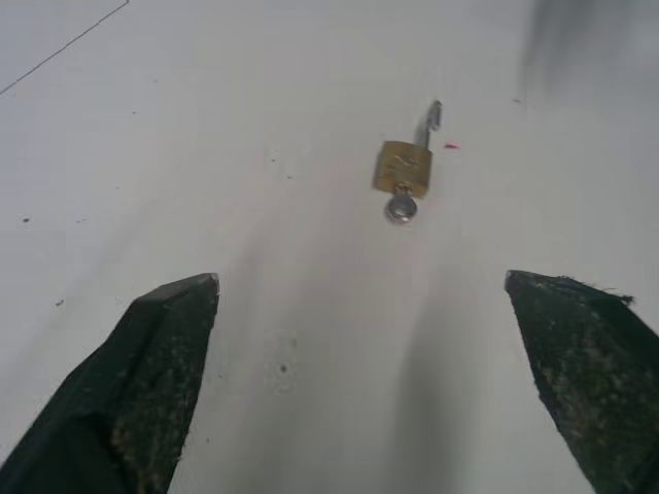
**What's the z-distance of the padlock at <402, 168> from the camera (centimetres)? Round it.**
19 centimetres.

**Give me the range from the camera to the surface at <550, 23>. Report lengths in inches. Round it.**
10 inches.

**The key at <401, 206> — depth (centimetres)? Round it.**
18 centimetres.

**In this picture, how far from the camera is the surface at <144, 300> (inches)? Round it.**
3 inches.

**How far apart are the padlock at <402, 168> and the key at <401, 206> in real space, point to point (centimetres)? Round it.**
2 centimetres.

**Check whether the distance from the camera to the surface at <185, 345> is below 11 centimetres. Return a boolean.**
True

